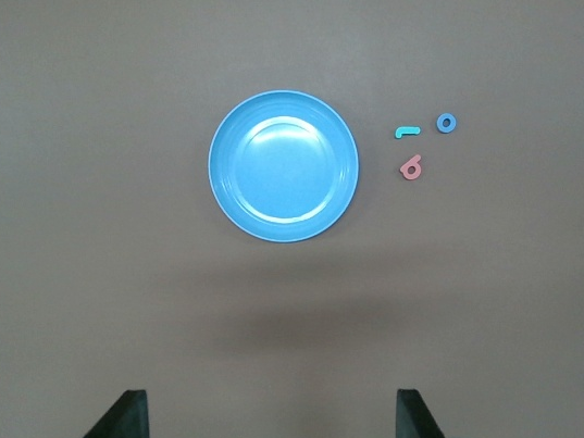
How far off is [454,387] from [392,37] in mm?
507

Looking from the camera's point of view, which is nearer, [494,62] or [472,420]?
[494,62]

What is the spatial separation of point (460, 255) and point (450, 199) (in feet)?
0.27

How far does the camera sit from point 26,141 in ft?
1.94

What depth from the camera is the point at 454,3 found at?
0.54 metres

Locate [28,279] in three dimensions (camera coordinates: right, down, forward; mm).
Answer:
(-388, 90, 621)

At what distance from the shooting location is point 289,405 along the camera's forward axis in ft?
2.08

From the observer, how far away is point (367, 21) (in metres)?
0.55

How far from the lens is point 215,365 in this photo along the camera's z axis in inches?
24.75

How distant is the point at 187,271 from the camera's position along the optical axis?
1.999 feet

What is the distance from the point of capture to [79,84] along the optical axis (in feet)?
1.90

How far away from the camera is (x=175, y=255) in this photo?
0.61m

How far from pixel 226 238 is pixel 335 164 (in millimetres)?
184

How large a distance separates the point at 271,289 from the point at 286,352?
0.10 meters

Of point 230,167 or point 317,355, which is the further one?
point 317,355

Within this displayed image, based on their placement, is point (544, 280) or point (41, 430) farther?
point (41, 430)

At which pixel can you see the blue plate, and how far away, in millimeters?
[283,164], 576 millimeters

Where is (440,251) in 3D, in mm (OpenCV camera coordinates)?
(211, 46, 589)
